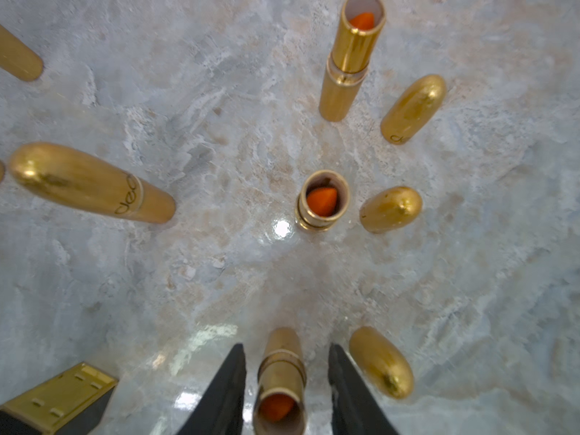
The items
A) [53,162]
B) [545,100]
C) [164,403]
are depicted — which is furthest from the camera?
[545,100]

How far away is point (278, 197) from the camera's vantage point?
5.53 inches

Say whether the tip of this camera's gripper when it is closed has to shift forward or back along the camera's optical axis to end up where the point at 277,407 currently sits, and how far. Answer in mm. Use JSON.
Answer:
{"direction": "back", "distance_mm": 20}

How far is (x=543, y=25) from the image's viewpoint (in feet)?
0.505

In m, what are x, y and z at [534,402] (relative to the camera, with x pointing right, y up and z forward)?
(0.128, -0.090, 0.126)

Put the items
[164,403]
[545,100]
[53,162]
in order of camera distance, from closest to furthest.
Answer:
[53,162], [164,403], [545,100]

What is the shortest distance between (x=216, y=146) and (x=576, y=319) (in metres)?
0.219

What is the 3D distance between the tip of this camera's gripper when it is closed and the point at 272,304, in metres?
0.040

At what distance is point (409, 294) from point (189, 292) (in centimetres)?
12.1

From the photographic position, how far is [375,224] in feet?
0.411

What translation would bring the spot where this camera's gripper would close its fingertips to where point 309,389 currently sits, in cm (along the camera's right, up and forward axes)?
(0.9, -3.3, 3.3)

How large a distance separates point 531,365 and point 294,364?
13.4cm

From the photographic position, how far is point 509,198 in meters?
0.140

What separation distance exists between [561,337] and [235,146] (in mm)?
205

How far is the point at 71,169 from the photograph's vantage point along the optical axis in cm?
7.4

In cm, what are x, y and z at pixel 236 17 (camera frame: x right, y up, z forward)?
(-3.4, 11.9, 15.5)

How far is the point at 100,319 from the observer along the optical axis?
0.432 feet

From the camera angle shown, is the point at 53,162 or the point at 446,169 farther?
the point at 446,169

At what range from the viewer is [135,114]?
0.482ft

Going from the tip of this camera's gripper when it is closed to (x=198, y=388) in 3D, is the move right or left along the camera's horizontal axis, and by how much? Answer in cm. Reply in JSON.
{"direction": "left", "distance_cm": 4.9}

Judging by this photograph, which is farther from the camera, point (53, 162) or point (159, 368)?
point (159, 368)

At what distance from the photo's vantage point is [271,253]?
0.136m

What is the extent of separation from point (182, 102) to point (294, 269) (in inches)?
4.52

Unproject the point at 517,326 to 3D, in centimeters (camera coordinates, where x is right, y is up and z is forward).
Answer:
(12.3, -5.5, 13.1)

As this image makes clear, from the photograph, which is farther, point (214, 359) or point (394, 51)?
point (394, 51)

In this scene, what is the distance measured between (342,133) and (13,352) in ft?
0.698

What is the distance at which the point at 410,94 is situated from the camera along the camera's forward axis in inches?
4.59
